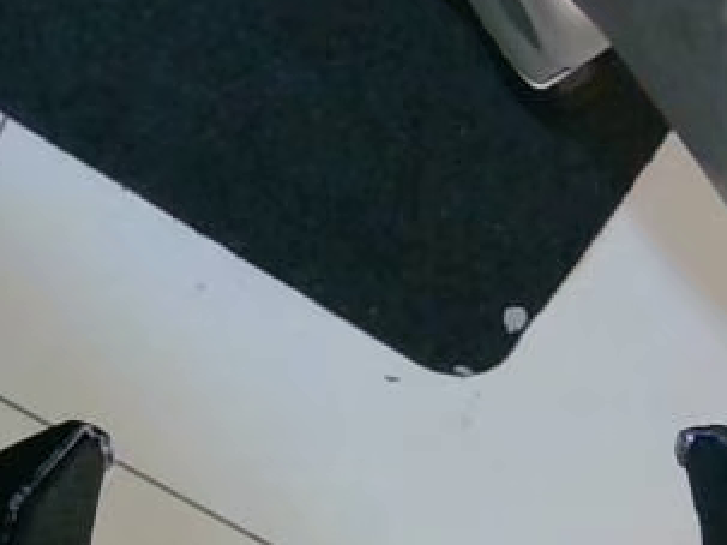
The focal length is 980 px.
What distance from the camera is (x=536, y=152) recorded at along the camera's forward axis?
25.09 inches

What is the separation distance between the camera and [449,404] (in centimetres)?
69.7

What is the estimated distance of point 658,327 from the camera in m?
0.68

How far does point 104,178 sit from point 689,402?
44.5 cm

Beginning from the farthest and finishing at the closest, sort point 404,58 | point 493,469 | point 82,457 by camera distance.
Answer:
point 493,469
point 404,58
point 82,457

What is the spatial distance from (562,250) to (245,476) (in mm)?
284

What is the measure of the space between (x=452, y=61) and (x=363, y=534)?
359 mm

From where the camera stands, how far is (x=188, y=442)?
702 mm

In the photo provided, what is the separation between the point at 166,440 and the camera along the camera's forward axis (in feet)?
2.30

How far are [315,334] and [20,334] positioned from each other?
21.0 cm

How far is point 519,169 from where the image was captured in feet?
2.10

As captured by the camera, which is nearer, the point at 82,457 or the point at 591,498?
the point at 82,457

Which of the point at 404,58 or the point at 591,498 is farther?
the point at 591,498

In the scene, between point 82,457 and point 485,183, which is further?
point 485,183

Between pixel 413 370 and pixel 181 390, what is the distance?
168mm

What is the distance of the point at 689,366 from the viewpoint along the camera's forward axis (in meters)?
0.69

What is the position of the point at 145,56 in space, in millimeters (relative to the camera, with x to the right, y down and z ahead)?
(-139, -138, 614)

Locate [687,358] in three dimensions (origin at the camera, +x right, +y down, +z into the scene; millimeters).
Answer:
(233, 62, 691)

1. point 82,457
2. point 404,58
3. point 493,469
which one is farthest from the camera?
point 493,469

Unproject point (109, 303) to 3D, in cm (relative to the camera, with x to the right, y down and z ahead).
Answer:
(-17.7, 2.1, 66.6)

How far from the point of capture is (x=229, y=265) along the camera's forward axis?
658 mm

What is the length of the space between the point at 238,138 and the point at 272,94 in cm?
3.6

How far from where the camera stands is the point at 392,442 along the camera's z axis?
70.6cm
